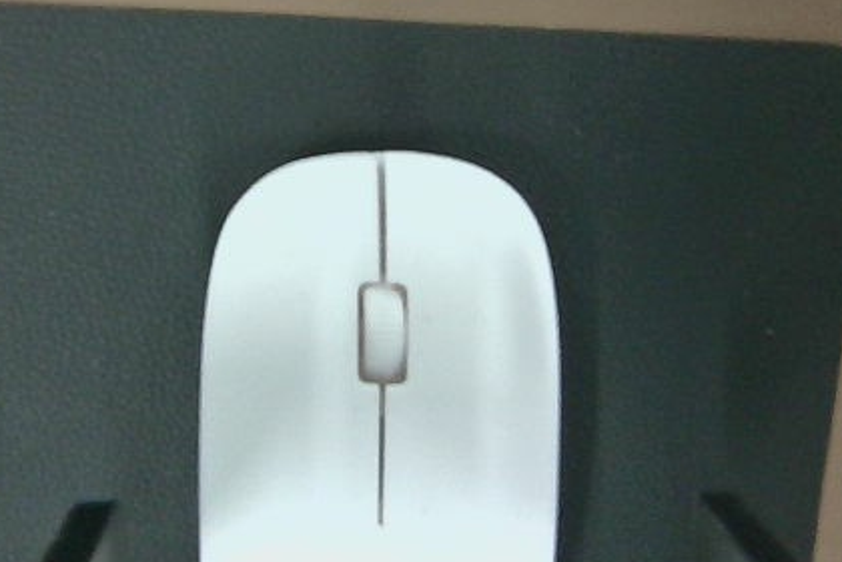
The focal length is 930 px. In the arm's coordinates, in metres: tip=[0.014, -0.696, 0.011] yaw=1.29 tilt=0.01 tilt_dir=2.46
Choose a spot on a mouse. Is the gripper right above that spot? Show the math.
Mouse: pixel (377, 392)
Where the gripper would land: (401, 525)
Gap right in the image ≈ -0.004 m
Gap up in the image ≈ 0.026 m
Image right, in the arm's axes = (cos(yaw), sin(yaw)) = (cos(1.29), sin(1.29)) = (0.277, 0.961)
Image up, in the arm's axes = (-sin(yaw), cos(yaw)) = (-0.961, 0.277)
Move = gap right × image right + gap up × image up = -0.004 × (0.277, 0.961) + 0.026 × (-0.961, 0.277) = (-0.026, 0.003) m
Target = tip + move = (0.014, -0.696) + (-0.026, 0.003) = (-0.012, -0.693) m
Length of the move = √((-0.026)² + 0.003²) = 0.026 m
Lined up (within 0.02 m)? 0.026 ≥ 0.02, so no
